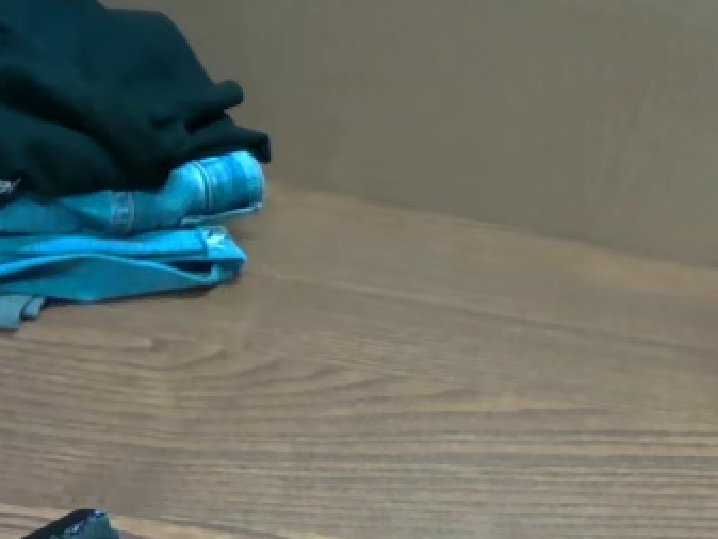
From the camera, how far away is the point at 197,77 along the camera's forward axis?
0.464 meters

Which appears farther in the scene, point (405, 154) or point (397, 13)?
point (405, 154)

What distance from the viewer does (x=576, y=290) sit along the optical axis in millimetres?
534

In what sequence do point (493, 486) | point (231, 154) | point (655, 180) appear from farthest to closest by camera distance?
point (655, 180) → point (231, 154) → point (493, 486)

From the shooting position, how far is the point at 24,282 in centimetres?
38.5

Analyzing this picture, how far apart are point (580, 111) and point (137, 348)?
0.394 m

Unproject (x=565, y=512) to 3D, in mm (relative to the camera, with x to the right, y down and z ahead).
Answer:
(102, 120, 325)

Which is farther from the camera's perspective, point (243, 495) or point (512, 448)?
point (512, 448)

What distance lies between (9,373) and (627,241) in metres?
0.503

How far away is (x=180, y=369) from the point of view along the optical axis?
0.375 metres

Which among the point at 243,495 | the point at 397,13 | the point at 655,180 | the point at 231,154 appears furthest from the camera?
the point at 655,180

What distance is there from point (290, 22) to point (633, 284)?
0.347 metres

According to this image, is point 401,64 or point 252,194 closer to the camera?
point 252,194

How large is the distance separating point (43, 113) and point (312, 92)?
0.236 metres

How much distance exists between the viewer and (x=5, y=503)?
28.8cm

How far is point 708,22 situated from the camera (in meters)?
0.527

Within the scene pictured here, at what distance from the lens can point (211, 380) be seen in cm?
37.2

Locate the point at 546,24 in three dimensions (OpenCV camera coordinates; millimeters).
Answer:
(147, -191, 535)

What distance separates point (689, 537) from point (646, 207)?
356 mm

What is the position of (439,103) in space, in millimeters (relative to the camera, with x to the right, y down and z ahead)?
(68, -135, 570)

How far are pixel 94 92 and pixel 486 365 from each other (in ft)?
0.879

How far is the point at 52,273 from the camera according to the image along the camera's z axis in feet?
1.283

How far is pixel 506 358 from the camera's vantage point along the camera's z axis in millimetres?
433
